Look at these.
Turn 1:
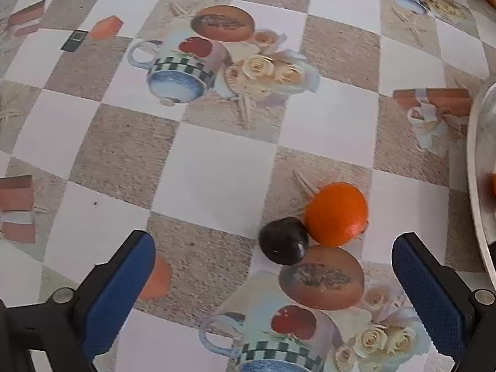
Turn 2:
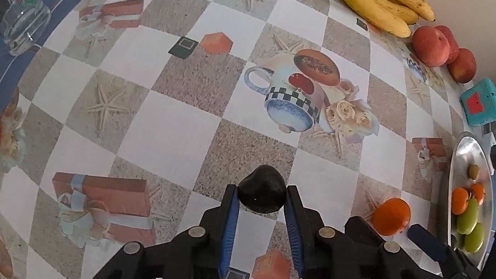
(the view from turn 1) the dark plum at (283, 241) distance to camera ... 15.2 centimetres
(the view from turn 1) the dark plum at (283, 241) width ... 2.7 centimetres
